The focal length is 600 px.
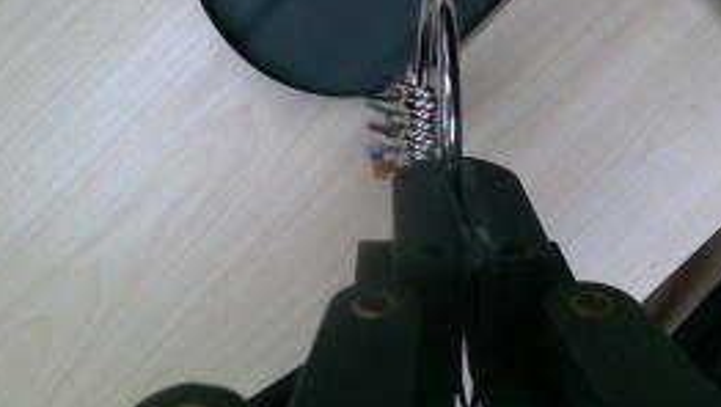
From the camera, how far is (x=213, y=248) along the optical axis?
13.61 inches

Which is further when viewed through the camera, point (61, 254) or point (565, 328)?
point (61, 254)

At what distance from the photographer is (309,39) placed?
321 mm

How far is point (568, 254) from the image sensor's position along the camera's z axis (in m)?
0.36

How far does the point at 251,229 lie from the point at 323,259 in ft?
0.14

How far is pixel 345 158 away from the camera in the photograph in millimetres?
337

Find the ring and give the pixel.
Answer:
(438, 70)

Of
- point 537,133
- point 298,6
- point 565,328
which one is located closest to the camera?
point 565,328

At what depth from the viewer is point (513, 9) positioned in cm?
32.1

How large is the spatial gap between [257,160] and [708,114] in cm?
26.6

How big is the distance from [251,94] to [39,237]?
0.14 metres

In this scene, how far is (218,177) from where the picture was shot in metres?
0.34

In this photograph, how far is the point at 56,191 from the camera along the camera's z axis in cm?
33.4

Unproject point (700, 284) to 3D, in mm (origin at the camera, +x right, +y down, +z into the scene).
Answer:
(247, 59, 423)

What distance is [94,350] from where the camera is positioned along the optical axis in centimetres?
35.6

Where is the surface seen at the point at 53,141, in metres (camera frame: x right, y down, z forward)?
(-0.164, -0.034, 0.327)

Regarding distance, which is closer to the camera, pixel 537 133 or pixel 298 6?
pixel 298 6

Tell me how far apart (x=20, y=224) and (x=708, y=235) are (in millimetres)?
401
